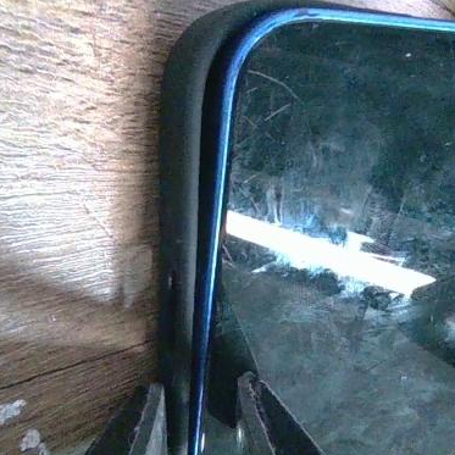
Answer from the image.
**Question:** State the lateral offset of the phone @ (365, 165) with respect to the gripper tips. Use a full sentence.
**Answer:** Measured sideways from the fingers, the position of the phone is 1.2 inches right.

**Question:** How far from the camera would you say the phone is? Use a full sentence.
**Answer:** The distance from the camera to the phone is 3.4 inches.

